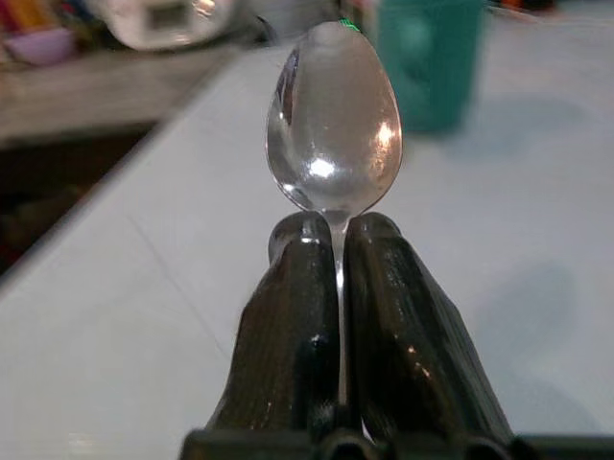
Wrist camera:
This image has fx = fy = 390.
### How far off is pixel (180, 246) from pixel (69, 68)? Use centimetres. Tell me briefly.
Best guess: 103.0 centimetres.

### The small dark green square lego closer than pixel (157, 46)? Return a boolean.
There isn't a small dark green square lego in this view.

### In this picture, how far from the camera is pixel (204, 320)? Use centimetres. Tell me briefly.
17.9 centimetres, roughly.

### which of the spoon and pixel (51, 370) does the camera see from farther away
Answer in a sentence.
Pixel (51, 370), it's more distant.

